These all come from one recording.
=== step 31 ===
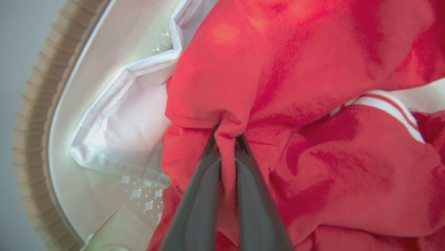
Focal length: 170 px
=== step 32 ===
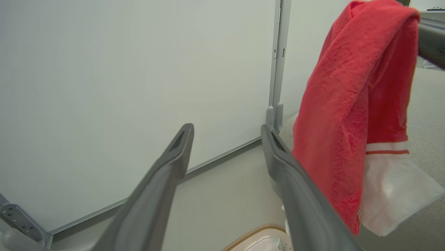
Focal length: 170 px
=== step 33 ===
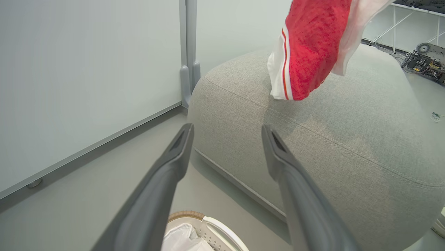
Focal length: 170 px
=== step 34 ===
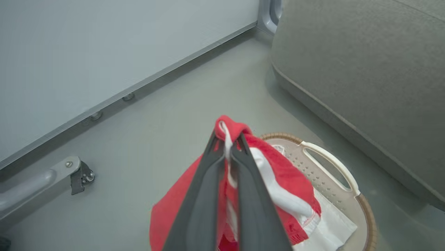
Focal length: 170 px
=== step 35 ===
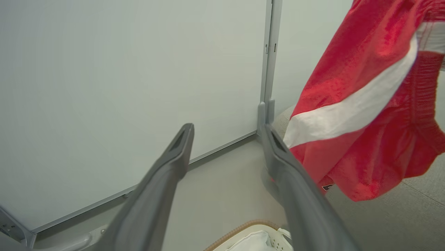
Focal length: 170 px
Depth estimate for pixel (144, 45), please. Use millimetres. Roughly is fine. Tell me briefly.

463 millimeters from the camera.

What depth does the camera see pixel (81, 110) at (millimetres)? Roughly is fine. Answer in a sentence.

It's about 441 millimeters away.

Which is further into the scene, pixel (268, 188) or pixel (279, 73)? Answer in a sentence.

Pixel (279, 73) sits farther back.

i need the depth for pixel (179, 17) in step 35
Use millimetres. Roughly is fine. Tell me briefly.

Approximately 481 millimeters.

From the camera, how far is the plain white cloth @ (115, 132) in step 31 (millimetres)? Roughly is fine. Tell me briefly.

Somewhere near 107 millimeters.

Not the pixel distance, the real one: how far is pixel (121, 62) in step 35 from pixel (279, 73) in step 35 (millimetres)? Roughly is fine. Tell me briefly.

Looks like 667 millimeters.

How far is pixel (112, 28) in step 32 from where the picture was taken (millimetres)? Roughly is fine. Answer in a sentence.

The depth is 398 millimeters.

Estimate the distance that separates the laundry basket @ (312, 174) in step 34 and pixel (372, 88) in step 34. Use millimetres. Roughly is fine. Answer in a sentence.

They're about 184 millimeters apart.

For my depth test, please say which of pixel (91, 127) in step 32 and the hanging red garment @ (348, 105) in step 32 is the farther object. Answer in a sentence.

Pixel (91, 127) in step 32 is more distant.

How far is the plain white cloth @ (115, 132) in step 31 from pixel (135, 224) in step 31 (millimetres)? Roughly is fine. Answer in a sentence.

My estimate is 63 millimeters.

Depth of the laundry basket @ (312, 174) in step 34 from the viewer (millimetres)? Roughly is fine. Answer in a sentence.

It's about 321 millimeters away.

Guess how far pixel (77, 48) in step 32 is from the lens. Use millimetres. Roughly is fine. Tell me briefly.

Around 377 millimeters.

